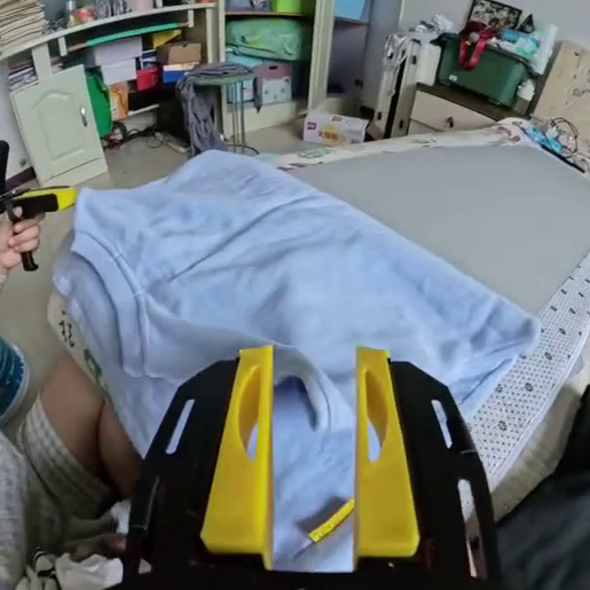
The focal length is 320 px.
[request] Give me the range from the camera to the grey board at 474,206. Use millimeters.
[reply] 625
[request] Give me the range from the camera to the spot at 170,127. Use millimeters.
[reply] 2456
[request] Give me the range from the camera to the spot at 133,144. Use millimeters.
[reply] 2461
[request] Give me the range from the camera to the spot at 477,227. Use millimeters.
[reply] 557
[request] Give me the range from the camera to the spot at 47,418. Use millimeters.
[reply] 574
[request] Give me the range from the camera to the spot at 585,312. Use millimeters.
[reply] 439
